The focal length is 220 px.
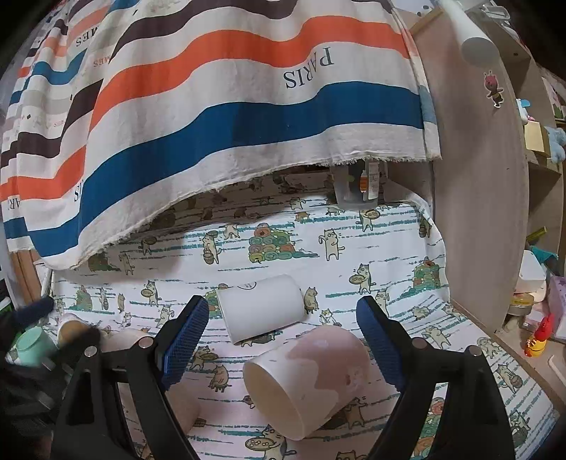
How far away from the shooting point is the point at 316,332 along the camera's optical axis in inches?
7.07

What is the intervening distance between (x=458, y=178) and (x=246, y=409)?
42.5cm

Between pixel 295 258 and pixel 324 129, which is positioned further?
pixel 295 258

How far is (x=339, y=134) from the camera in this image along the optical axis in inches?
10.52

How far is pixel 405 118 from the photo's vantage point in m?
0.253

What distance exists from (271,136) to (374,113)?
15.8 cm

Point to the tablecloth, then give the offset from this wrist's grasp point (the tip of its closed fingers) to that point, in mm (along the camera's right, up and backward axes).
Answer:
[354, 226], offset (117, 56, -216)

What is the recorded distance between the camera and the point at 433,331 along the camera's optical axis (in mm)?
235

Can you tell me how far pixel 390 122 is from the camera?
252 mm

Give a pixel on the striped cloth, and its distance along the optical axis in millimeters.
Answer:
(248,117), 264 millimeters

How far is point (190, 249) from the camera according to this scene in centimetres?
35.2

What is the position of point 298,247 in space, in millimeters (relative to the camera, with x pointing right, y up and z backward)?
(24, -14, -351)

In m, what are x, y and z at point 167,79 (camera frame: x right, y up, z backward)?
(-0.185, 0.255, -0.241)

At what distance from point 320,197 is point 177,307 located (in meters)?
0.355

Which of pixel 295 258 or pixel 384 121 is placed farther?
pixel 295 258

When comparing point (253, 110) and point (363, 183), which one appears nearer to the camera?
point (253, 110)

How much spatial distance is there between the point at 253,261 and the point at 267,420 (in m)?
0.246

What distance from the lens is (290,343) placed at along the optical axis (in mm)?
170

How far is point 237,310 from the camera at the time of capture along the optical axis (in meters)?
0.261
